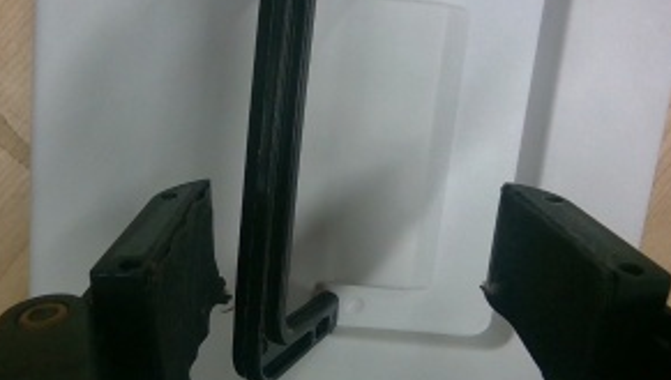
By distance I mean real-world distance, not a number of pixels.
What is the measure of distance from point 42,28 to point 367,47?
0.298ft

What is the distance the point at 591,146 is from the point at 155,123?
0.124 metres

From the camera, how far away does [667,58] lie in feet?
0.472

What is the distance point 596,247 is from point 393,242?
0.249ft

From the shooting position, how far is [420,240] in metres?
0.149

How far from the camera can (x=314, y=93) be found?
0.465 ft

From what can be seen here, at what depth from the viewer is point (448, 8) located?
0.142 metres

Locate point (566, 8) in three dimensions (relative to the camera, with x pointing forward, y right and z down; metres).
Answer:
(0.142, 0.063, -0.050)

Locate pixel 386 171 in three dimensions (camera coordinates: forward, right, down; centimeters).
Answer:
(14.6, 1.4, -0.5)

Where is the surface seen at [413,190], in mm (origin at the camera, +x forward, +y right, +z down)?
(147, 23, 0)

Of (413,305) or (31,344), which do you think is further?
(413,305)

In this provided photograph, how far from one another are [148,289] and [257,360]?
0.041 m

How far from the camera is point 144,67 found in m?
0.138

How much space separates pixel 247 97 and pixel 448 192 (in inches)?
2.51

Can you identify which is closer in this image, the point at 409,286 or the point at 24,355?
the point at 24,355

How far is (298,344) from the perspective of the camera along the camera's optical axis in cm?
12.1

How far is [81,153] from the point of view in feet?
0.461

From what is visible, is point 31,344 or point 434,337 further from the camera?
point 434,337

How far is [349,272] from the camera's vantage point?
0.149 m

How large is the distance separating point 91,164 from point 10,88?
0.159 feet

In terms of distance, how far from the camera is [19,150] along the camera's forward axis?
6.32 inches
